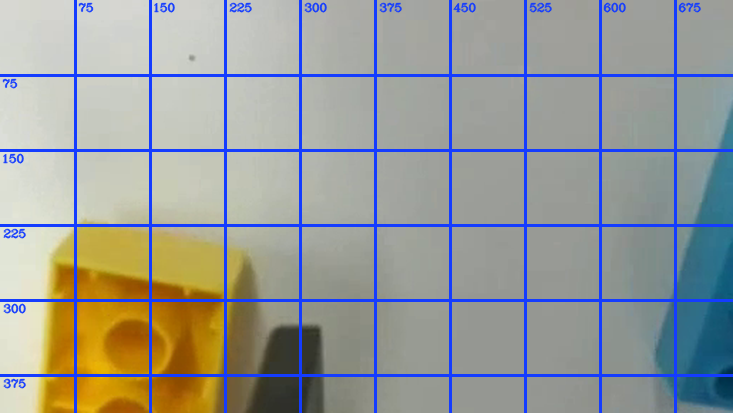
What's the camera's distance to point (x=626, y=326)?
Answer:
Roughly 20.6cm
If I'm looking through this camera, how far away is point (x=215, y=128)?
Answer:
Roughly 19.6cm
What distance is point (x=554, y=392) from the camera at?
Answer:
Roughly 21.1cm
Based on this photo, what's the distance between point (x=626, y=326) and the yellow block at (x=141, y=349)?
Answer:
Roughly 9.4cm
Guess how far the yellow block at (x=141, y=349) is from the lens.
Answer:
Roughly 19.0cm
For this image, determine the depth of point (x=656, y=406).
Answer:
Roughly 21.1cm
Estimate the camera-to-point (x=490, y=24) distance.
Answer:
Roughly 18.9cm
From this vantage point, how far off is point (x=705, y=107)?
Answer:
Roughly 19.2cm
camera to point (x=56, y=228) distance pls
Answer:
Roughly 20.4cm
